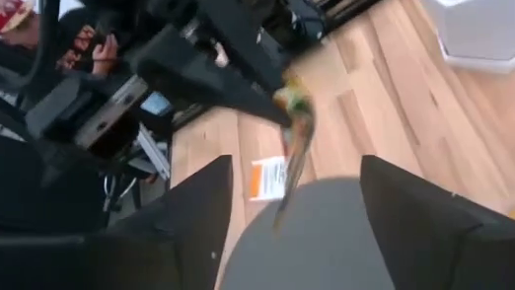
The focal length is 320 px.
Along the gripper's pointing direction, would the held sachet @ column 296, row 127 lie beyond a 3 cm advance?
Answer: yes
